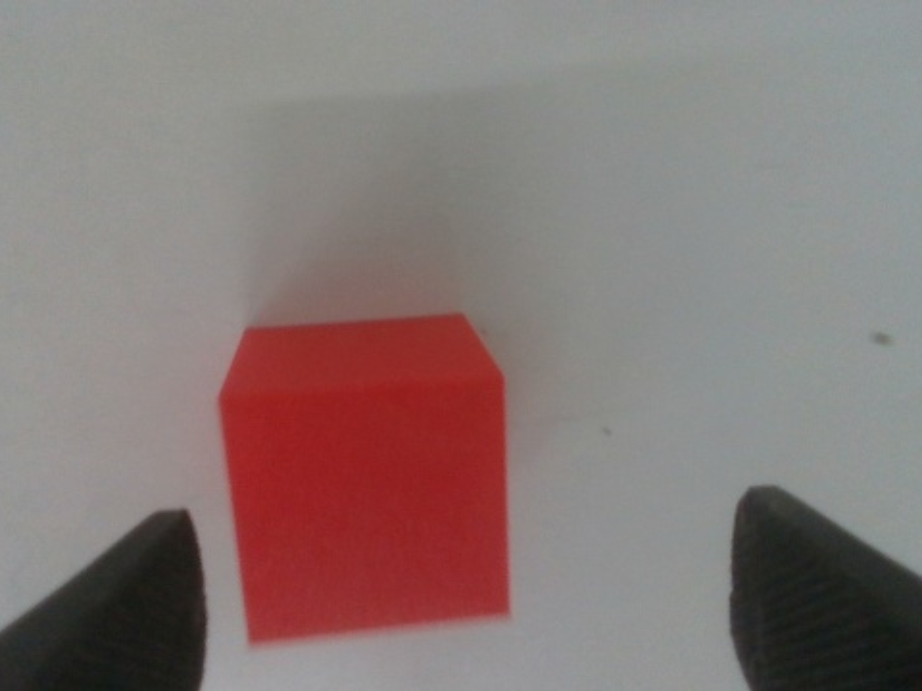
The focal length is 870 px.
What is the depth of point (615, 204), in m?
0.193
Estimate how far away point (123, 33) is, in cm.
16.9
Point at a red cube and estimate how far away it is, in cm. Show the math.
Pixel: (363, 400)
Opposite edges: (231, 487), (504, 457)
Size in the image = √((504 - 231)² + (487 - 457)²) = 275 px
Physical size ≈ 4.7 cm
Depth = focal length · physical size / size in the image = 870 · 4.7 / 275 = 14.9 cm
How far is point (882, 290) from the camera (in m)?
0.206
